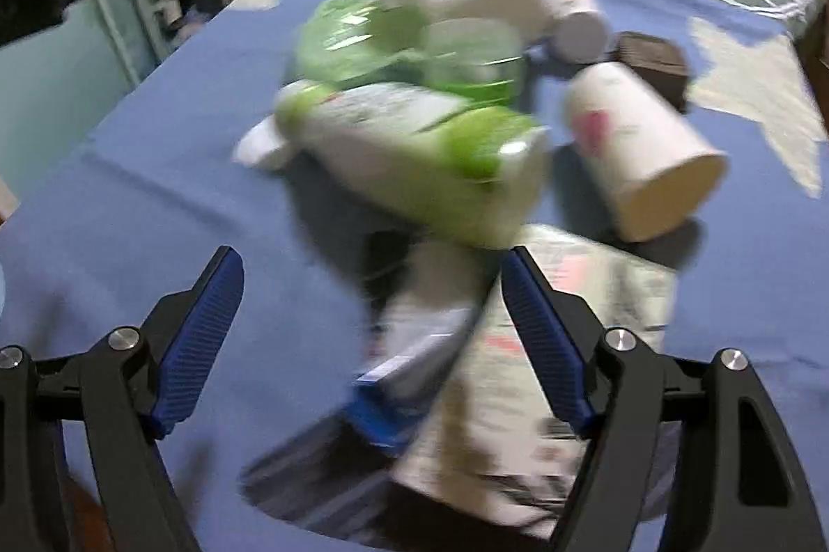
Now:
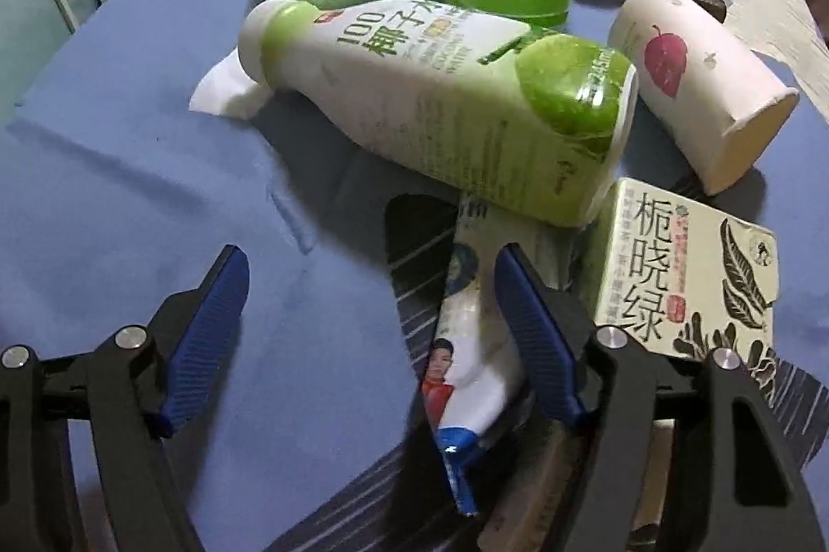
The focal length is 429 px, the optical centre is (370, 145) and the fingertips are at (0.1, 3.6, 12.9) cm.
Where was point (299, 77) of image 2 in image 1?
[312, 141]
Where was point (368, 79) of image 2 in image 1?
[348, 143]
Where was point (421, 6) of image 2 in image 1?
[392, 94]
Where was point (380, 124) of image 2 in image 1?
[358, 177]
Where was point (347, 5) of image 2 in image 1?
[349, 88]
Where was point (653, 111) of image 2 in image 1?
[584, 171]
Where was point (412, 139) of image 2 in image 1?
[378, 187]
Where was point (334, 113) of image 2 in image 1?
[333, 167]
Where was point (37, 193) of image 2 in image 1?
[105, 211]
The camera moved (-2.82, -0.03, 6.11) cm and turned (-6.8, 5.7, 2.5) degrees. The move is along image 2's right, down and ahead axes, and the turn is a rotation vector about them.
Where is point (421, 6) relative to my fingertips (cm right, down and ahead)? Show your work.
Same point in image 1: (392, 94)
Lens distortion: small
With the camera's turn undone = (392, 94) rotated by (6.8, -5.7, -2.5) degrees = (346, 41)
Shift in x = 346 − 421 = -75 px
Pixels from centre = 346 − 370 = -24 px
Depth = (focal length × move right − pixels from centre × move ahead) / shift = (429 × (-2.82) − (-24) × 6.11) / (-75) = (-1209.78 − (-146.64)) / (-75) = -1063.14 / (-75) = 14.2 cm
Right of the camera = (x − centre x) × depth / focal length = (421 − 370) × 14.2 / 429 = 1.7 cm
Down from the camera = (y − centre y) × depth / focal length = (6 − 145) × 14.2 / 429 = -4.6 cm
Offset = (right, down, depth) − fingertips = (1.7, -4.6, 14.2) − (0.1, 3.6, 12.9) = (1.6, -8.2, 1.3) cm
Is that point where the fingertips would close? no
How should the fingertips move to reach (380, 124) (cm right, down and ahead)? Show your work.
Same point in image 1: (358, 177)
Lens distortion: small
With the camera's turn undone = (358, 177) rotated by (6.8, -5.7, -2.5) degrees = (315, 127)
Shift in x = 315 − 380 = -65 px
Pixels from centre = 315 − 370 = -55 px
Depth = (focal length × move right − pixels from centre × move ahead) / shift = (429 × (-2.82) − (-55) × 6.11) / (-65) = (-1209.78 − (-336.05)) / (-65) = -873.73 / (-65) = 13.4 cm
Right of the camera = (x − centre x) × depth / focal length = (380 − 370) × 13.4 / 429 = 0.3 cm
Down from the camera = (y − centre y) × depth / focal length = (124 − 145) × 13.4 / 429 = -0.7 cm
Offset = (right, down, depth) − fingertips = (0.3, -0.7, 13.4) − (0.1, 3.6, 12.9) = (0.2, -4.3, 0.5) cm
Is that point where the fingertips would close? no
